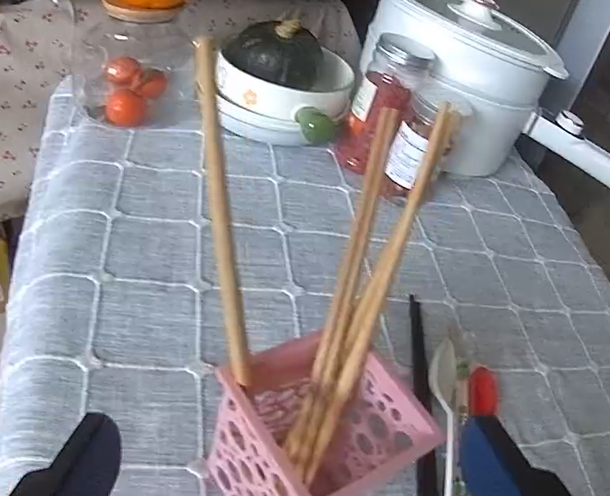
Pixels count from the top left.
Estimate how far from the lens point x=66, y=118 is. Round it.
approx. 19 inches

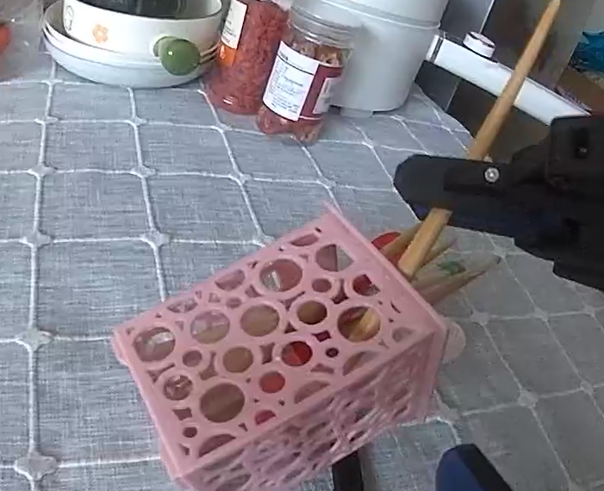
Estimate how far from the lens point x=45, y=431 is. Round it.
approx. 8 inches

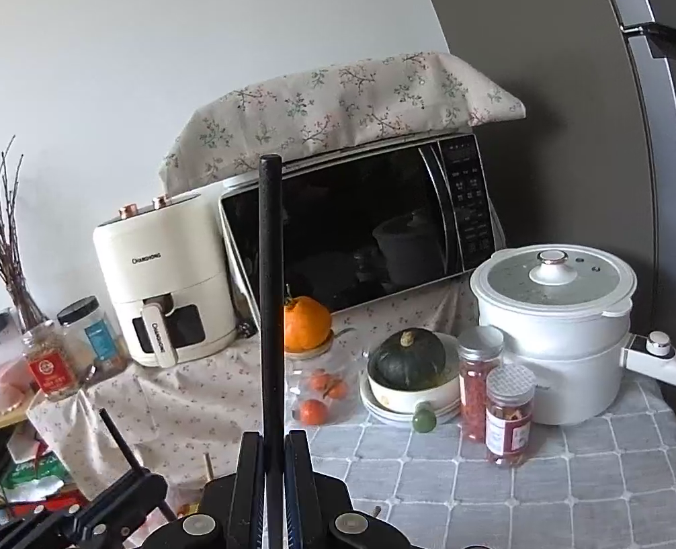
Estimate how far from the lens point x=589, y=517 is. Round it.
approx. 13 inches

